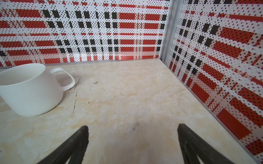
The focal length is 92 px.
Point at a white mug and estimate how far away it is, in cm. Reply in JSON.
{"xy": [28, 90], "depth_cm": 18.0}
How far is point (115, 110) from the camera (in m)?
0.235
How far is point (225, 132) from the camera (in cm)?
20.4
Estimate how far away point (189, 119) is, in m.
0.224
